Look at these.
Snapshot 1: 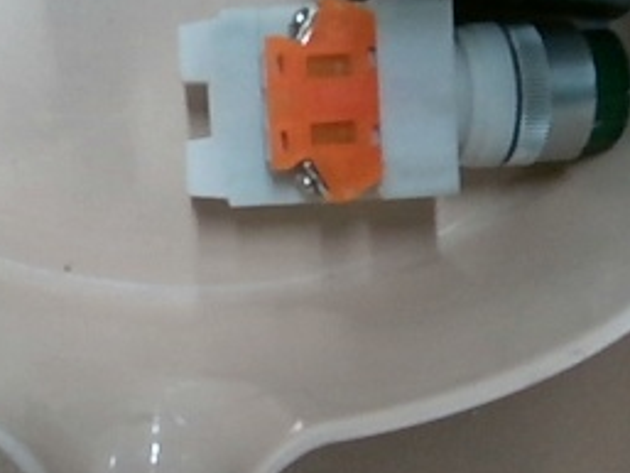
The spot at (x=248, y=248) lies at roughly 7.8 inches from the camera.
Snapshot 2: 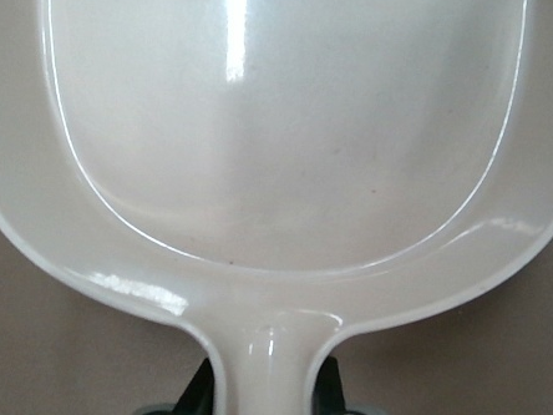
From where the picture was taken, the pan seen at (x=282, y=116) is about 8.0 inches away.
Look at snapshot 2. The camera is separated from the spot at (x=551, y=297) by 7.9 inches.
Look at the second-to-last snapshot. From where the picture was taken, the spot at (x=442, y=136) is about 7.4 inches away.
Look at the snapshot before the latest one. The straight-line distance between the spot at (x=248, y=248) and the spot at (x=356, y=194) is 1.1 inches.
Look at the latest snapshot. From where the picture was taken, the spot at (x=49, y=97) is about 7.9 inches away.
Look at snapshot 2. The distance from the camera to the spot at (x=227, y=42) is 8.1 inches.
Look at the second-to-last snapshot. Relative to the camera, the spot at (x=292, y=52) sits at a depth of 7.3 inches.
